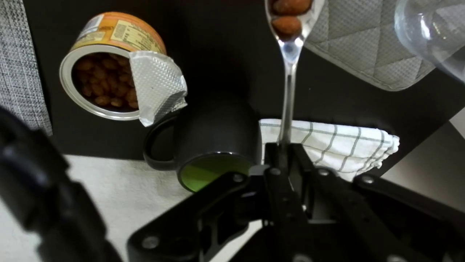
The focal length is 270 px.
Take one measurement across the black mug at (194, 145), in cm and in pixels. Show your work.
Physical size ≈ 13.4 cm
Opposite edges: (147, 162), (258, 123)
Size in the image = √((258 − 147)² + (162 − 123)²) = 118 px
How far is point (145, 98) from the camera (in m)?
0.243
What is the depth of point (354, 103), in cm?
36.9
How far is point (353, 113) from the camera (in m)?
0.383
